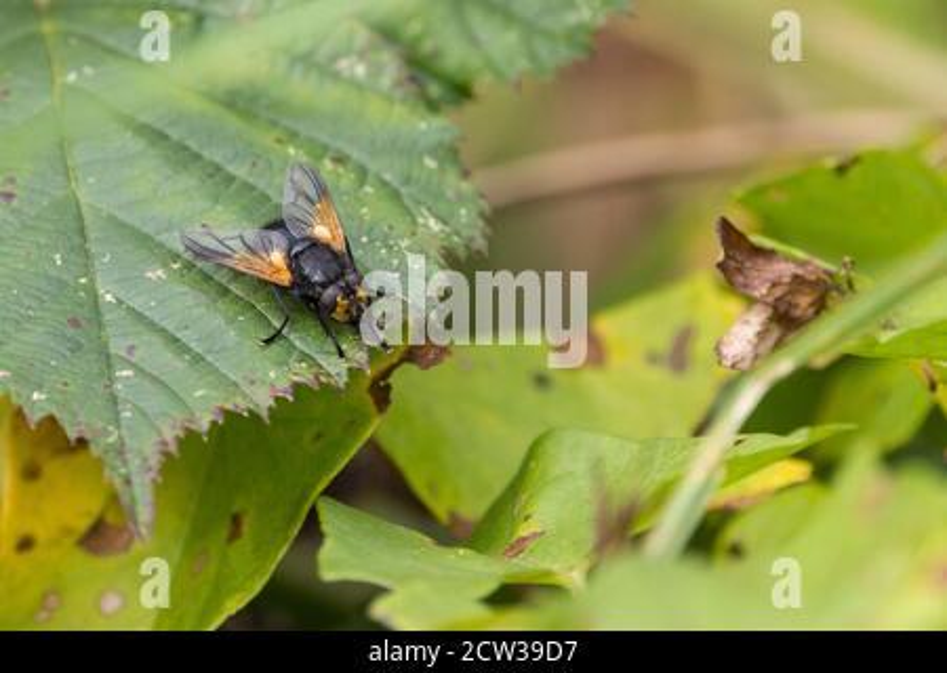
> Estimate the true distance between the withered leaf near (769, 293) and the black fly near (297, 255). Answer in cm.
~3.5 cm.
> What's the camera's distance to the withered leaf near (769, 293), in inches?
~6.8 in.
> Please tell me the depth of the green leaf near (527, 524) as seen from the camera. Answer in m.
~0.159 m.
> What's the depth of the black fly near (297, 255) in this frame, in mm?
~173 mm.
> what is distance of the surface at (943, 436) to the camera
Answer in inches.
~7.8 in.
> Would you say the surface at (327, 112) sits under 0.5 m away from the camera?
Yes.
